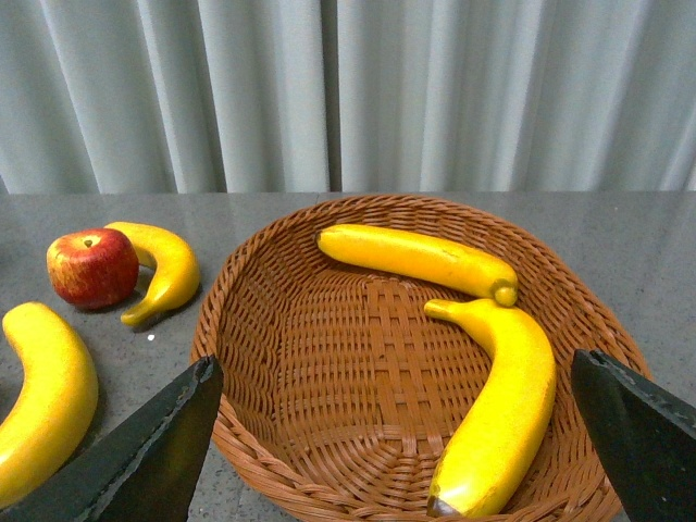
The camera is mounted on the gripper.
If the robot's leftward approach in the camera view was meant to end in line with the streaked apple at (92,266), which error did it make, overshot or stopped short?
Stopped short

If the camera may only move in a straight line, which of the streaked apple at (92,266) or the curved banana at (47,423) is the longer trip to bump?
The streaked apple

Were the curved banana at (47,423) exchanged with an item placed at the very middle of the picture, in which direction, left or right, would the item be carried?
Left

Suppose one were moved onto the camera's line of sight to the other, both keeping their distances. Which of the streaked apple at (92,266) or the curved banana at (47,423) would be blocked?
The streaked apple

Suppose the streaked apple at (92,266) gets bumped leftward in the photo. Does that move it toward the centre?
No

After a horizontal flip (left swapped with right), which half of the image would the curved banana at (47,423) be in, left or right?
Right

